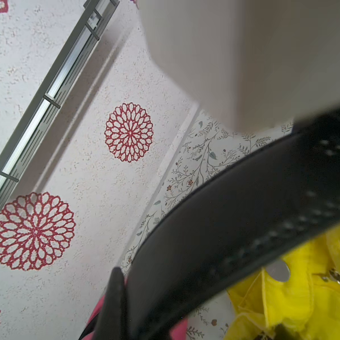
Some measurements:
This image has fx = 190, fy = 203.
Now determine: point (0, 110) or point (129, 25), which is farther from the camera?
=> point (129, 25)
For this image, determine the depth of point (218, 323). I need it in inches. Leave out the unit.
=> 14.5
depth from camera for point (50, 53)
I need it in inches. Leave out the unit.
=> 15.4
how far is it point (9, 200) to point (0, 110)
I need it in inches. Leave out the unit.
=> 7.8
